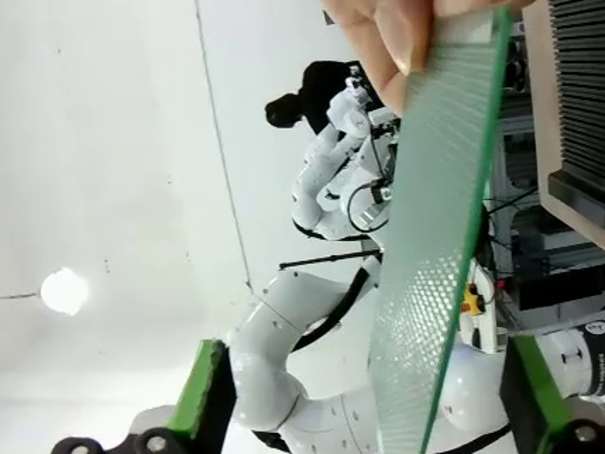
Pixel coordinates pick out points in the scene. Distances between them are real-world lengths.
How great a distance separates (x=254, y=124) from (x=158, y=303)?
2325 mm

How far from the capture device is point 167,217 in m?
5.34

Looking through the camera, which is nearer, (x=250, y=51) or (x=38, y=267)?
(x=250, y=51)

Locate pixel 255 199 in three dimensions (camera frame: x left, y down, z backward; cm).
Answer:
(49.9, -29.0, -538.1)

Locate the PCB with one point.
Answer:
(442,282)

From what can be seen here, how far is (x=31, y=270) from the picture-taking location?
17.663 ft

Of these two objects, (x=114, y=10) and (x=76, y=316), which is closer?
(x=114, y=10)

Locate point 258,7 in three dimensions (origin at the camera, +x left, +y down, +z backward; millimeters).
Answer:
(463, -2149, -4667)

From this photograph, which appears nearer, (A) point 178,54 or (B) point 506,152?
(B) point 506,152

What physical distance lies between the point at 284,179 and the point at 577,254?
12.524ft

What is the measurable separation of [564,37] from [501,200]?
1.20 meters

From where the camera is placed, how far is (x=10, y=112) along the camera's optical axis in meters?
4.78

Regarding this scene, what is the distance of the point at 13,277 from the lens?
17.111 ft

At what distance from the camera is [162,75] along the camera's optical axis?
483.8 centimetres

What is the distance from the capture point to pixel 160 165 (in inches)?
202.14

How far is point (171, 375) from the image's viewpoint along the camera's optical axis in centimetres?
471.0

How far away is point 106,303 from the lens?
5.60 metres

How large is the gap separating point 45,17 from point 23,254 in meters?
2.65
